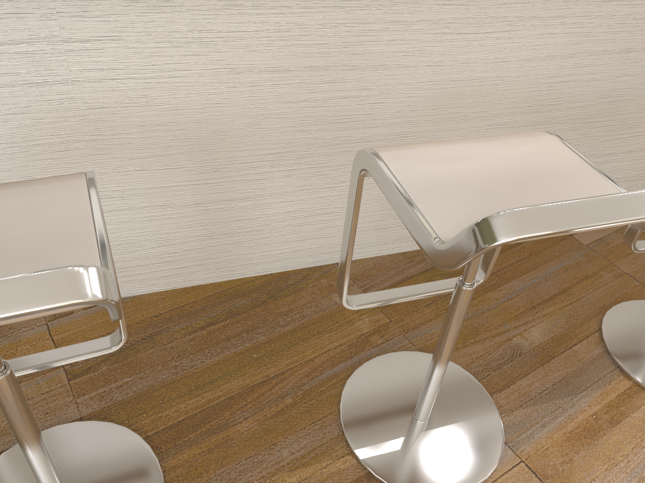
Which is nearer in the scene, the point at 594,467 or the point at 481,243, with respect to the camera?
the point at 481,243

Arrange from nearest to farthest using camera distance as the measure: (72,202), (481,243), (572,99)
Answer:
(481,243) → (72,202) → (572,99)

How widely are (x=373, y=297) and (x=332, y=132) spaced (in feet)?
1.59

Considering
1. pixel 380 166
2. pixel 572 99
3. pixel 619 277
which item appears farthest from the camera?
pixel 619 277

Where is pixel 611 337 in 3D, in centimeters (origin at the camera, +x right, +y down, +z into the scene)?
(88, 29, 169)

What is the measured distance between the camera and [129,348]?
1.53 metres

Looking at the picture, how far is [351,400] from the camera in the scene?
4.75 ft

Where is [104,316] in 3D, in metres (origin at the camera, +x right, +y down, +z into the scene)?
(-0.63, 0.22, 1.61)

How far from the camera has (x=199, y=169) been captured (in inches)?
58.1

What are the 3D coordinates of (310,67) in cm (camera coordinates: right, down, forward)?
(-3, -43, 139)

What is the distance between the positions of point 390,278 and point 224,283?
538 mm

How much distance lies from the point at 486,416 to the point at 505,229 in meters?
0.91

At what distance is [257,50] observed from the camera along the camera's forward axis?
132cm

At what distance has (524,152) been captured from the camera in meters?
1.03

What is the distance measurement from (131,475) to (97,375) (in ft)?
1.03

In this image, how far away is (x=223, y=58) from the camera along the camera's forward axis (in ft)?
4.29

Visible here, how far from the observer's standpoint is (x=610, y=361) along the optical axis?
5.36 feet

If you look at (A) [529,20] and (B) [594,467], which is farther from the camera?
(A) [529,20]

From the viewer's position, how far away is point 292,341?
160 centimetres

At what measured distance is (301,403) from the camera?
144cm

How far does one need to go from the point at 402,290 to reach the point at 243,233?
54 centimetres

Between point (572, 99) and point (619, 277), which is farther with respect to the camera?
point (619, 277)

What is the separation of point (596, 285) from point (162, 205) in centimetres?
143
